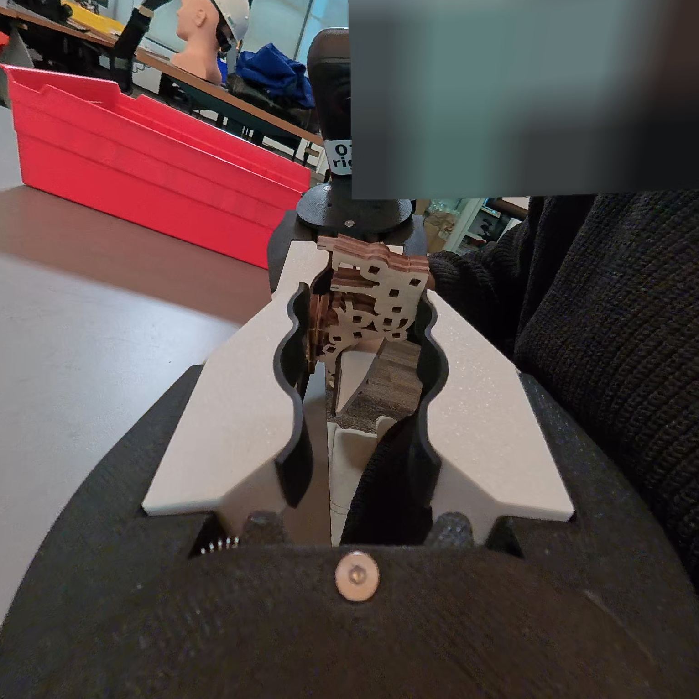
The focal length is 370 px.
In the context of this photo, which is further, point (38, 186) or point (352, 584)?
point (38, 186)

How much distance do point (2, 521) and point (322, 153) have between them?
2.052 meters

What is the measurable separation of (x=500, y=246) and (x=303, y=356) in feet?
1.038

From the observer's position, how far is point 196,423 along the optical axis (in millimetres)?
80

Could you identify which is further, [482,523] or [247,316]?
[247,316]

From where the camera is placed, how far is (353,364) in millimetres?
167

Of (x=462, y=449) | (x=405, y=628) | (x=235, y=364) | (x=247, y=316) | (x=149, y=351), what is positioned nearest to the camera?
(x=405, y=628)

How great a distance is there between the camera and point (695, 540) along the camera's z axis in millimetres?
132

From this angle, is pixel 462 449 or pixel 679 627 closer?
pixel 679 627

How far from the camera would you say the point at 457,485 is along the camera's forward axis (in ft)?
0.224

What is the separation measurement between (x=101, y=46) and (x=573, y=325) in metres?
4.370

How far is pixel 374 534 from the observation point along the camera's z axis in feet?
0.724

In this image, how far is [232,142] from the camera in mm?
521

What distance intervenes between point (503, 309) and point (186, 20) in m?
1.820

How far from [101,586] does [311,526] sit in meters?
0.157

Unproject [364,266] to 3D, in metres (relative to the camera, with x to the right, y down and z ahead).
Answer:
(0.005, -0.027, 0.119)

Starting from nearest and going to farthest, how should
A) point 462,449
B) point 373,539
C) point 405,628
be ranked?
point 405,628
point 462,449
point 373,539

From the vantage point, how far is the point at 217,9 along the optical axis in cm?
136.7

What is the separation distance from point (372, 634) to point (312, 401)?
24.1 cm

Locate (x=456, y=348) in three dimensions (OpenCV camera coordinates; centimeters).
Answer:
(2.9, 0.0, 9.9)

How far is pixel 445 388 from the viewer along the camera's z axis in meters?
0.086

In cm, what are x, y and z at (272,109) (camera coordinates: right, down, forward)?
(-31.6, -98.7, 146.4)

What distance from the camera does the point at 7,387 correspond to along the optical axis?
0.647 ft
